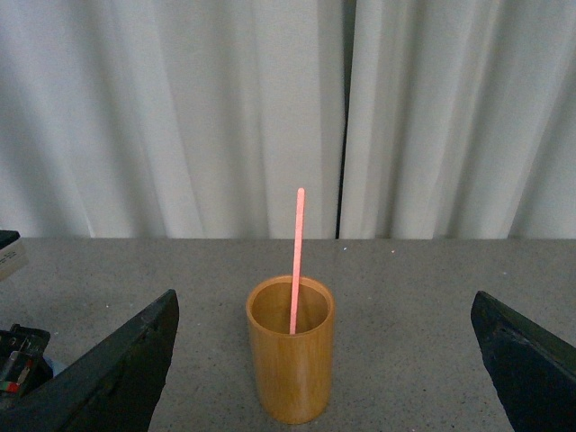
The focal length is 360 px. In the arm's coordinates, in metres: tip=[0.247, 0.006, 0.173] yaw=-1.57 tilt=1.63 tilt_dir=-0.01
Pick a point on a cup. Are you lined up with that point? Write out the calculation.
Cup: at (292, 364)
Going straight down, the gripper lands: below the picture
Gap right in the picture ≈ -0.009 m
Gap up in the picture ≈ 0.139 m
Picture right, in the arm's axes = (cos(yaw), sin(yaw)) = (cos(-1.57), sin(-1.57)) = (0.001, -1.000)
Picture up, in the arm's axes = (-sin(yaw), cos(yaw)) = (1.000, 0.001)
Move = gap right · picture right + gap up · picture up = -0.009 · (0.001, -1.000) + 0.139 · (1.000, 0.001) = (0.139, 0.009) m
Target = tip + move = (0.247, 0.006) + (0.139, 0.009) = (0.386, 0.015) m
Distance to move = √(0.139² + 0.009²) = 0.139 m
Lined up (within 0.02 m)? 0.139 ≥ 0.02, so no
